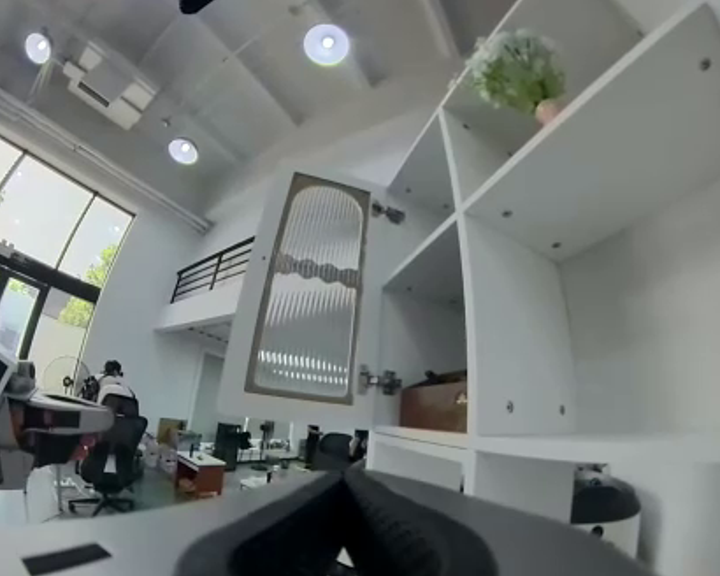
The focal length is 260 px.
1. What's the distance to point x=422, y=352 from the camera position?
58.2 cm
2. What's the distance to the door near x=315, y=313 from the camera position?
53.4 cm
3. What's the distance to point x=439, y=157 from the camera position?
63.6 cm
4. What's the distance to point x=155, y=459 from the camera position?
324.6 cm
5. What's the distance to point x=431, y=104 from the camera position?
318.3 cm
